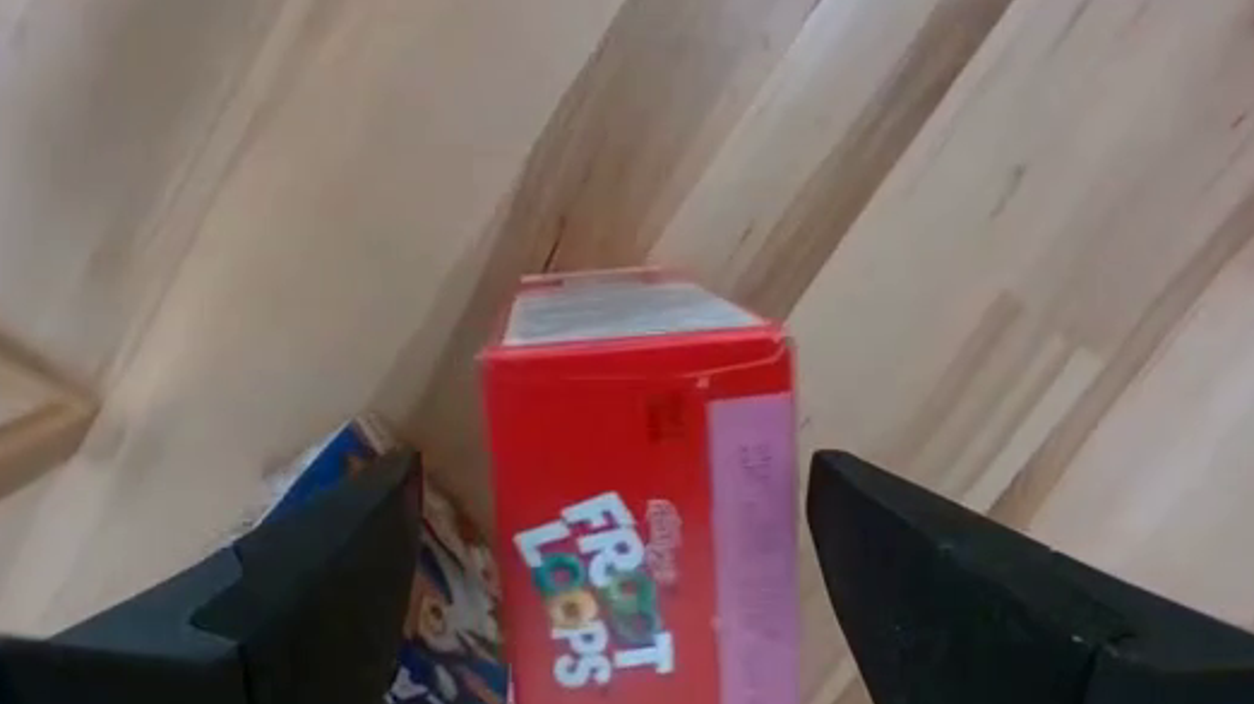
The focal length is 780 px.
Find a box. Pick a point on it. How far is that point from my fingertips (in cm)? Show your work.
Where the fingertips would meet: at (627, 488), depth ≈ 11.0 cm
Box: at (633, 368), depth ≈ 9.9 cm
Ahead = object depth − fingertip depth = 9.9 − 11.0 = -1.1 cm
Right of the fingertips ≈ 0.0 cm
Down from the fingertips ≈ -1.7 cm
Straight-line distance = √(ahead² + right² + down²) = √((-1.1)² + 0.0² + (-1.7)²) = 2.0 cm
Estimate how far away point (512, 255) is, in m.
0.22
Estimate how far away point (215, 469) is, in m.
0.23
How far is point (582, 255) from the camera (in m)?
0.22
